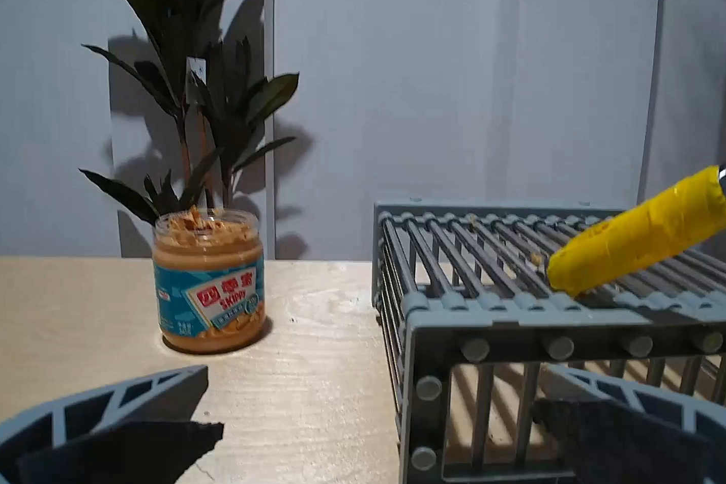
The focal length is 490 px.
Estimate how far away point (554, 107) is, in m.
1.619
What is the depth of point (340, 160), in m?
1.786
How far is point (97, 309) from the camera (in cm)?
39.2
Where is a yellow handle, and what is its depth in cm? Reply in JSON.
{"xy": [690, 211], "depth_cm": 16.4}
